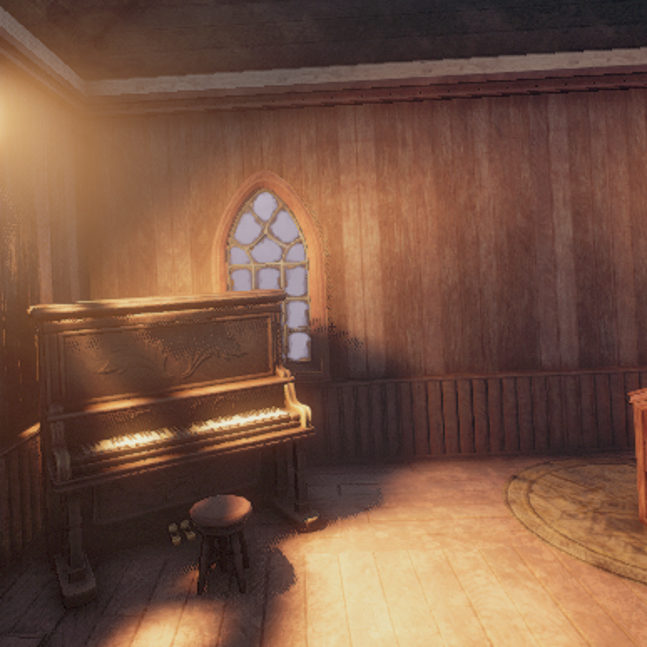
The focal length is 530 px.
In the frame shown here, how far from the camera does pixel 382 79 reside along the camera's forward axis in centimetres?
538

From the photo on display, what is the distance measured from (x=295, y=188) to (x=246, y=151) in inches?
25.5

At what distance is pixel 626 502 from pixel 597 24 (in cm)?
468

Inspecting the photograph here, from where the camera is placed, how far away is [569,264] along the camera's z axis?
19.0 feet

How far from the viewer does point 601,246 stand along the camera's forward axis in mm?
5782

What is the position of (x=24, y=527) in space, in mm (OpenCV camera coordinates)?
(-2300, 1535, 4102)

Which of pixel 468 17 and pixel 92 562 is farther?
pixel 468 17

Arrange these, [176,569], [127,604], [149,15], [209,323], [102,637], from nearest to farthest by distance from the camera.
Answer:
[102,637], [127,604], [176,569], [209,323], [149,15]

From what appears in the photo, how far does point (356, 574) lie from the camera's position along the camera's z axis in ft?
12.5

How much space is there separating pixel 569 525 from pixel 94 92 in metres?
5.84

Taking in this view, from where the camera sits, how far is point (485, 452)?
19.4 feet

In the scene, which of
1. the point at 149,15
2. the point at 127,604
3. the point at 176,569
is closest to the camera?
the point at 127,604

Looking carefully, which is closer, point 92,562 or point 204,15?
point 92,562

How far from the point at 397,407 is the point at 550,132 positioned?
10.8 feet

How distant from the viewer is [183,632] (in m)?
3.22

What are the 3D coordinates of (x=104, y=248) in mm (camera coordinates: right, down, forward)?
(-2354, -823, 5494)

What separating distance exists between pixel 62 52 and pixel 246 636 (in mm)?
5274

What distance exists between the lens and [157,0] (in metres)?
5.28

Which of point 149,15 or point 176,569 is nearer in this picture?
point 176,569

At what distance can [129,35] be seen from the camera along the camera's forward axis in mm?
5299

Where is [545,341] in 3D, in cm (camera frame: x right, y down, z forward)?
(229, 15, 586)

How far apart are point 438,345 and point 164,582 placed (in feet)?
11.3

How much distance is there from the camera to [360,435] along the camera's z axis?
581cm
